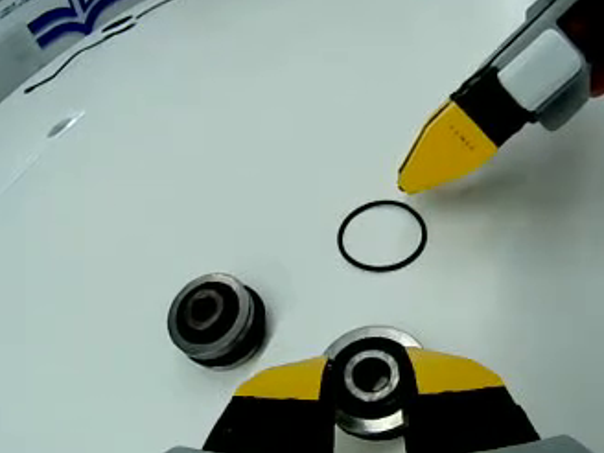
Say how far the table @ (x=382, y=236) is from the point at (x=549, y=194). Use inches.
Just about 3.6 in.
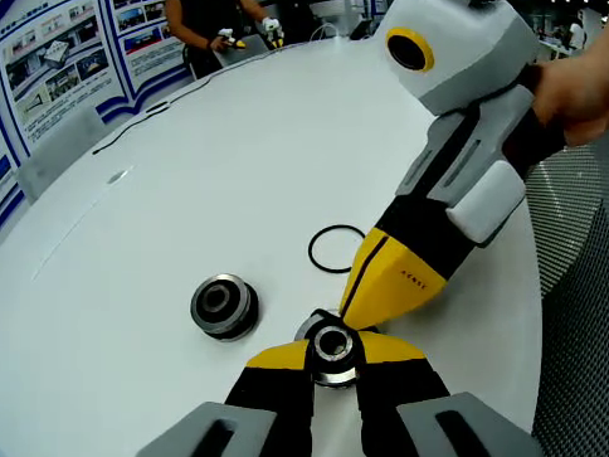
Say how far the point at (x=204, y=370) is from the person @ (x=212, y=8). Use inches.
Just about 62.5 in.
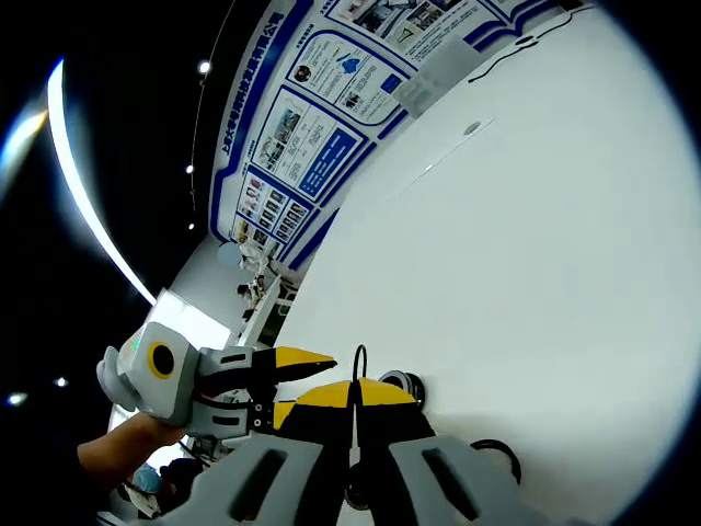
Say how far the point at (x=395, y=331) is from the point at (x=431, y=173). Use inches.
Just about 11.2 in.
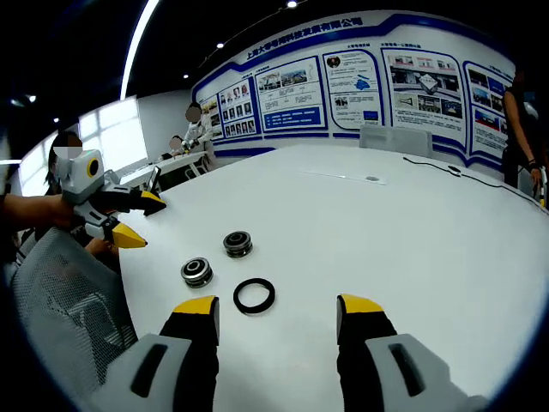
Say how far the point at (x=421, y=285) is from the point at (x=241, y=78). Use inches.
Just about 137.0 in.
